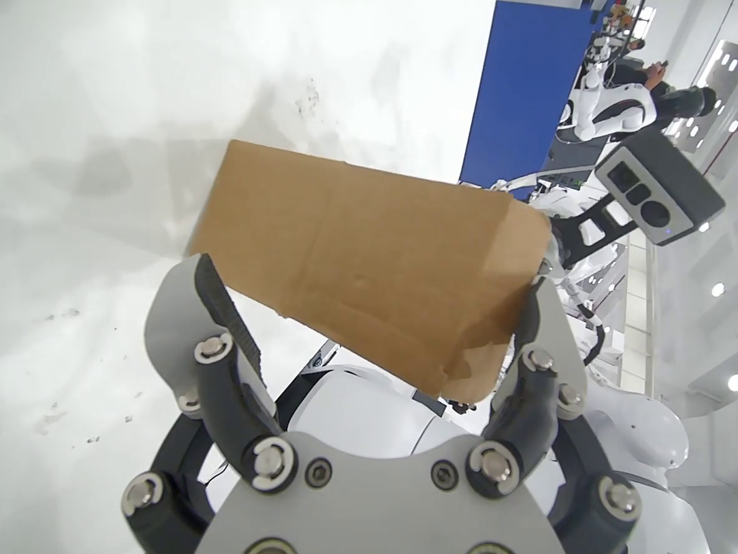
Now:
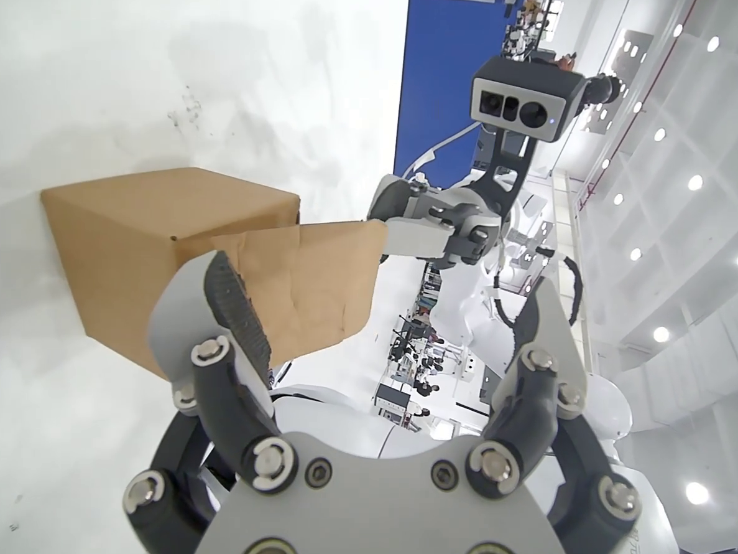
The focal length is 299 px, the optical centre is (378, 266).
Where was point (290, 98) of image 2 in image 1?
[384, 95]
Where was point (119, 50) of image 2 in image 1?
[270, 47]
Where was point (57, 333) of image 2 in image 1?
hidden
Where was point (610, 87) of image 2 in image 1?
[702, 101]
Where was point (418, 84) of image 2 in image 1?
[493, 88]
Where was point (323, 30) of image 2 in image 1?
[418, 36]
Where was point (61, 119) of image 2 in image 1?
[227, 97]
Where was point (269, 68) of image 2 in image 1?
[372, 68]
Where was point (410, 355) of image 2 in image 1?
hidden
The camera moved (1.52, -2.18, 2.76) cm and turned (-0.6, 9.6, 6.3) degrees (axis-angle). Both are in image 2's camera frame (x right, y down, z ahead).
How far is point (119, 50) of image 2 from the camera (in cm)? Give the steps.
Same point in image 1: (270, 47)
Lens distortion: too large to triangulate
Depth ≈ 12.6 cm
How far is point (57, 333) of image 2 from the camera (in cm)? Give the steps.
Same point in image 1: hidden, so can't triangulate
Depth ≈ 13.6 cm
